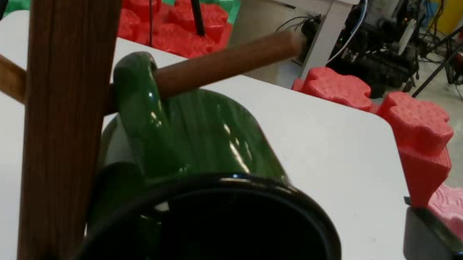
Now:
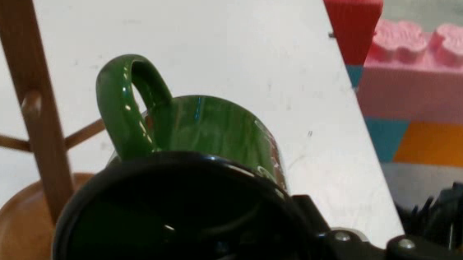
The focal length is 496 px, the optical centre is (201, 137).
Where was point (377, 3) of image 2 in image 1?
[445, 165]
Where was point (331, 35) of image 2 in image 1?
[406, 199]
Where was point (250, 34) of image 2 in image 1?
[312, 171]
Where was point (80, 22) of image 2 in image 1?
hidden
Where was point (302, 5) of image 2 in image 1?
[374, 152]
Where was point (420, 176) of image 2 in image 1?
out of view
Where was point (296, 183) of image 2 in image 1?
out of view
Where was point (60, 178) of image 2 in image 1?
out of view
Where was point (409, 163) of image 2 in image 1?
out of view
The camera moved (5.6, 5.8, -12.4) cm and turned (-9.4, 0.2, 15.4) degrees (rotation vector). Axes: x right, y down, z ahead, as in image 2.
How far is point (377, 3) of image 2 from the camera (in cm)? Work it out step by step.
Same point in image 1: (445, 165)
Lens distortion: small
Without the rotation = (445, 165) rotated by (9.4, -0.2, -15.4) degrees = (434, 18)
Shift in x = 434 - 377 = 57 px
Pixels from centre = 434 - 201 = 233 px
Depth = (focal length * move right - pixels from centre * move ahead) / shift = (496 * 5.6 - 233 * (-12.4)) / 57 = (2777.6 - (-2889.2)) / 57 = 5666.8 / 57 = 99.4 cm
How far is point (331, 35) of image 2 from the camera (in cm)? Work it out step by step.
Same point in image 1: (406, 199)
Lens distortion: small
Without the rotation = (406, 199) rotated by (9.4, -0.2, -15.4) degrees = (403, 62)
Shift in x = 403 - 331 = 72 px
Pixels from centre = 403 - 201 = 202 px
Depth = (focal length * move right - pixels from centre * move ahead) / shift = (496 * 5.6 - 202 * (-12.4)) / 72 = (2777.6 - (-2504.8)) / 72 = 5282.4 / 72 = 73.4 cm
